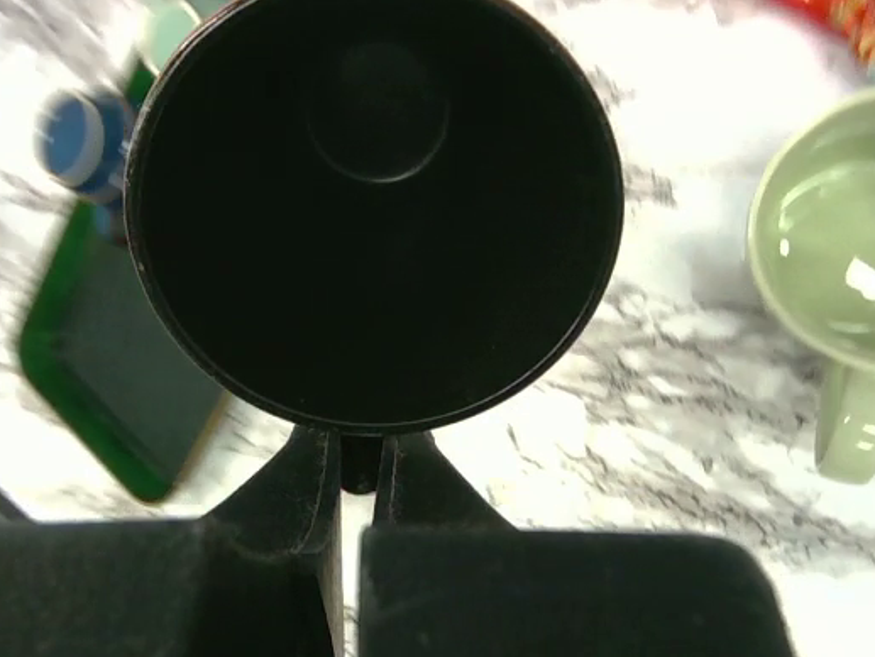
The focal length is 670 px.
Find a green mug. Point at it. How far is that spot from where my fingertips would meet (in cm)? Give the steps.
Where the fingertips would meet: at (371, 406), depth ≈ 14.9 cm
Green mug: at (843, 205), depth ≈ 27.0 cm
Forward = object depth − fingertip depth = 27.0 − 14.9 = 12.1 cm
Right of the fingertips ≈ 18.9 cm
Down from the fingertips ≈ -6.6 cm
Straight-line distance = √(forward² + right² + down²) = √(12.1² + 18.9² + (-6.6)²) = 23.4 cm
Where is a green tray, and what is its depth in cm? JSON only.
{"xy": [144, 408], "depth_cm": 44.5}
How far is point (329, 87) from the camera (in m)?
0.136
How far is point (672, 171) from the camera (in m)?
0.303
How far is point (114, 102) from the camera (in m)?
0.358
